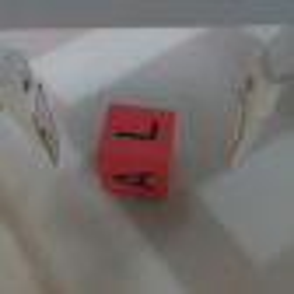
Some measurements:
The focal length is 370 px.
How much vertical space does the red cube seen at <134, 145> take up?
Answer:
4 centimetres
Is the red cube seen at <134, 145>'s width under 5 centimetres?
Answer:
yes
